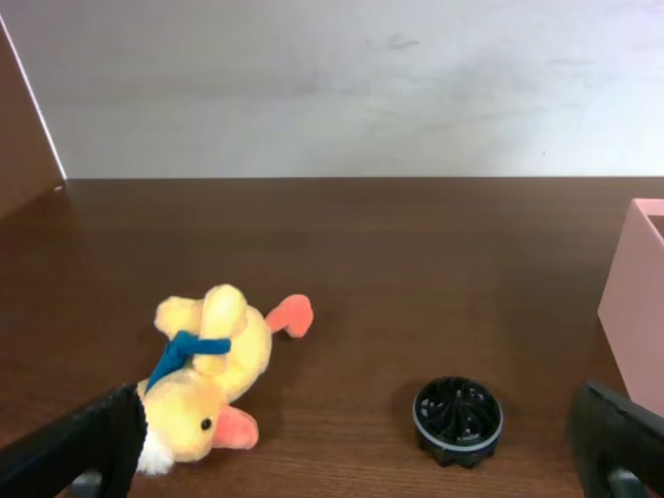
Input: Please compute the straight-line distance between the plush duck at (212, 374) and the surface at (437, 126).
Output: They're about 43.3 centimeters apart.
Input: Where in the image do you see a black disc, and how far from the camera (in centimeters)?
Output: (457, 418), 25.7 centimeters
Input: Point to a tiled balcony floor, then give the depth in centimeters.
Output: I'd need a view that shows the tiled balcony floor, and this one doesn't.
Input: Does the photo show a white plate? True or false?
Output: False.
